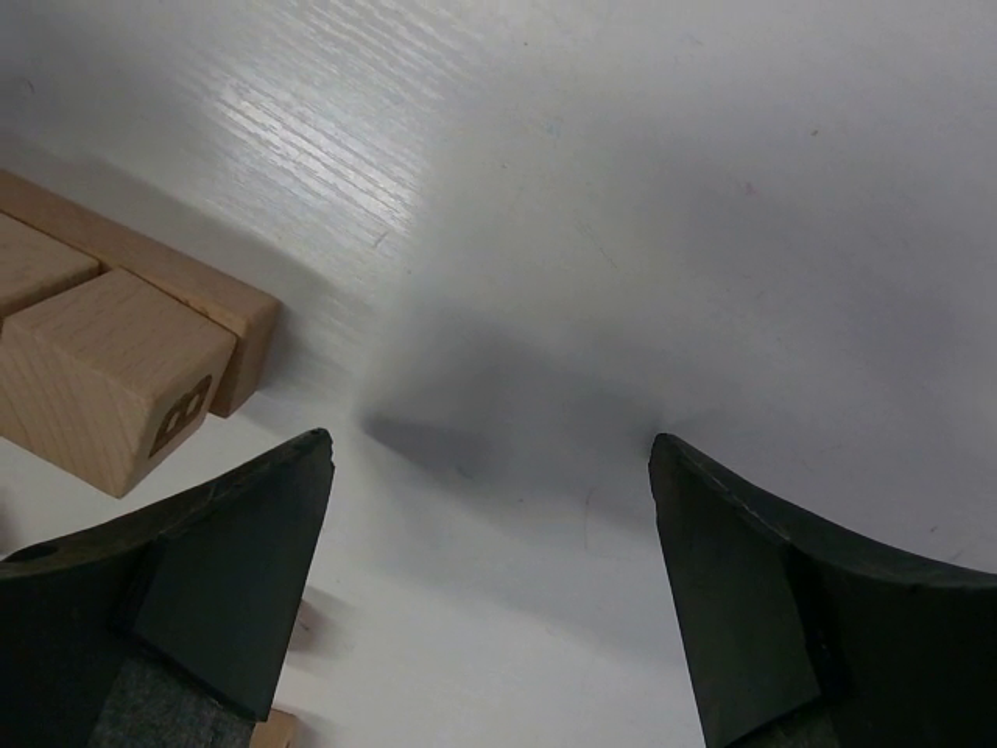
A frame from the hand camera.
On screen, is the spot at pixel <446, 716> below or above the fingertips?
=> below
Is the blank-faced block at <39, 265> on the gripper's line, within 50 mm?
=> no
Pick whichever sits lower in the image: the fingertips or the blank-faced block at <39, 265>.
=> the fingertips
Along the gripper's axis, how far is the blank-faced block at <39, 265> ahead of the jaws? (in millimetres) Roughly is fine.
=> 12 mm
